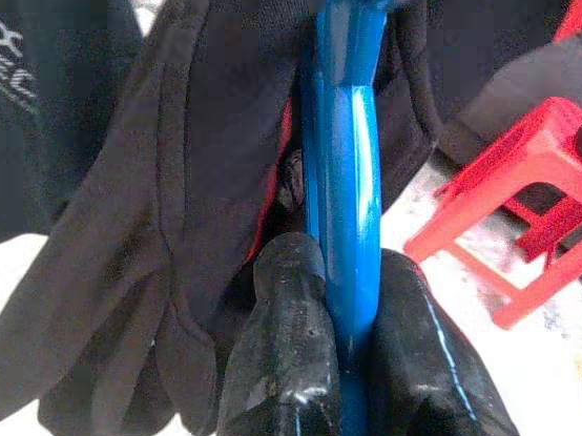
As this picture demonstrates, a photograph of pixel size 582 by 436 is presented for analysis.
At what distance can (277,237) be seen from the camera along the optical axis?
95 mm

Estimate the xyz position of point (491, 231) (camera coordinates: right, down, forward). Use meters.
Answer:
(0.573, 0.040, 1.204)

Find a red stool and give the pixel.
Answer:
(523,194)

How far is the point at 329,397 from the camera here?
0.056 m

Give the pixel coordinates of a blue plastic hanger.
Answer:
[344,172]

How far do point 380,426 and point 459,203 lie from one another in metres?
0.975

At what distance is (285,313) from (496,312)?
1124mm

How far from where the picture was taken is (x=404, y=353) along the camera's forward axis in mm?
61

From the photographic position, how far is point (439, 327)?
64 mm

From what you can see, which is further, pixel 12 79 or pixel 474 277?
pixel 474 277

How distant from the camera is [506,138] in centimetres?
104.1

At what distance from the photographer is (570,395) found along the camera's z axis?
100.0cm

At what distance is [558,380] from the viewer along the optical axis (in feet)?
3.321

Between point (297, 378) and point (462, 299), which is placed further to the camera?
point (462, 299)

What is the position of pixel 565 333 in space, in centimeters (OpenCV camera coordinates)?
(72.8, 30.6, 111.1)

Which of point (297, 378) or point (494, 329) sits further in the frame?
point (494, 329)

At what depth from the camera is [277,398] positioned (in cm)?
5.6

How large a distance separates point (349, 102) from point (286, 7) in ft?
0.145

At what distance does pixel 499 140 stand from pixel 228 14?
3.737 ft
